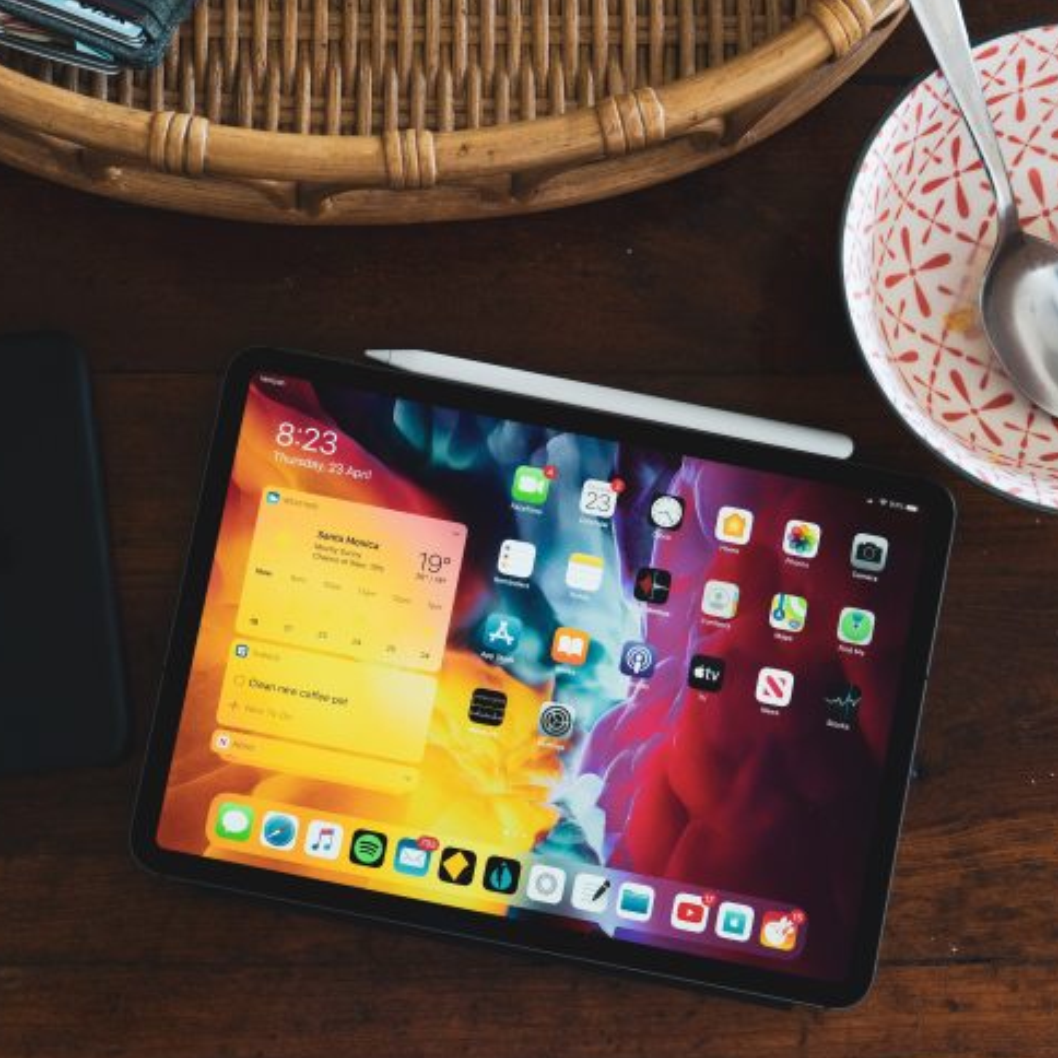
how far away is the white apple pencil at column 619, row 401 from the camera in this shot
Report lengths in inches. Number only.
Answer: 24.9
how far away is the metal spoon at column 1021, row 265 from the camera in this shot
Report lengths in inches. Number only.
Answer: 24.2
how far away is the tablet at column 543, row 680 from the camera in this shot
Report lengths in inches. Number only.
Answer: 24.6
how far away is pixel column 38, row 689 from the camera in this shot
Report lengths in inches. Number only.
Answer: 24.9
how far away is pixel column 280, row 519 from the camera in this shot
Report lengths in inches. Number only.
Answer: 24.5
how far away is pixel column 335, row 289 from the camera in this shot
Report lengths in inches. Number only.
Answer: 25.6
